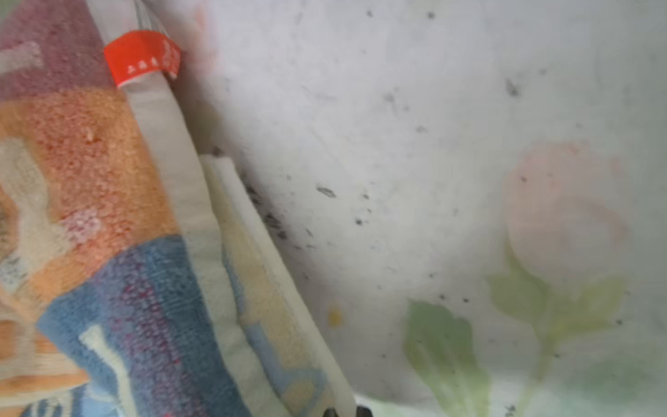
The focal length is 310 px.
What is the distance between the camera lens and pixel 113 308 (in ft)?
0.27

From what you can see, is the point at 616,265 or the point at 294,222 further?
the point at 294,222

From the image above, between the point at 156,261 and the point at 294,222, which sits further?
the point at 294,222

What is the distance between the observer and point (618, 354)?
0.299ft

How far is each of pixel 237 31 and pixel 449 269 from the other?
115mm

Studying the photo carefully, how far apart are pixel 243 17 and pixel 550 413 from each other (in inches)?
6.95

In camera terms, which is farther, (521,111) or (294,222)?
(294,222)

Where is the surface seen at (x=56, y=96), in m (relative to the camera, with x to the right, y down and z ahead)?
(-0.084, -0.031, 0.103)

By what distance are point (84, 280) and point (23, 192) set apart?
0.104ft

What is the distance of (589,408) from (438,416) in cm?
5.2

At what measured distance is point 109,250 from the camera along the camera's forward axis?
8.7 cm

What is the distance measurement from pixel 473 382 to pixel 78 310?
0.13 m

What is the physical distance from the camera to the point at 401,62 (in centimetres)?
10.8

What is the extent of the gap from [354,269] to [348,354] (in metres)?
0.04

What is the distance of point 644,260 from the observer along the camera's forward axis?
88mm

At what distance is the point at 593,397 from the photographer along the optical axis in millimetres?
94

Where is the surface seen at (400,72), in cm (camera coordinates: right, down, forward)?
(2.3, -4.2, 10.8)

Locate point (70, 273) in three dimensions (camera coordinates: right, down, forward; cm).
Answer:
(-7.2, 1.7, 8.6)

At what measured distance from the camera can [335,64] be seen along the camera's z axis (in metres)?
0.12

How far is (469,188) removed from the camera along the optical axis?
0.339 ft

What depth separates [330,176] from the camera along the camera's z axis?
0.12 m
